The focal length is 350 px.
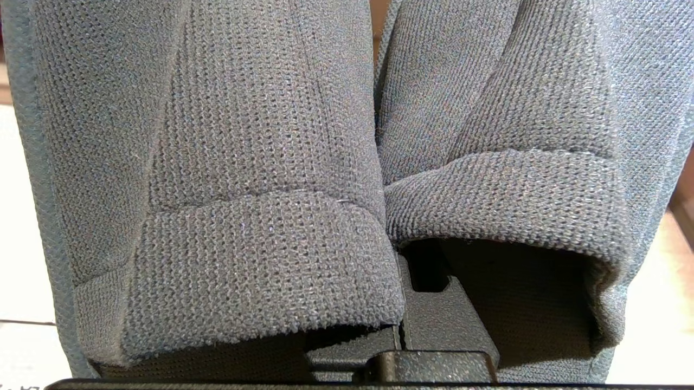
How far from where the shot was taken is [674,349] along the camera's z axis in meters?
0.733

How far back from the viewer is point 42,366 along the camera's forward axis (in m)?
0.391

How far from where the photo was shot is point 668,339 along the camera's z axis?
2.439ft
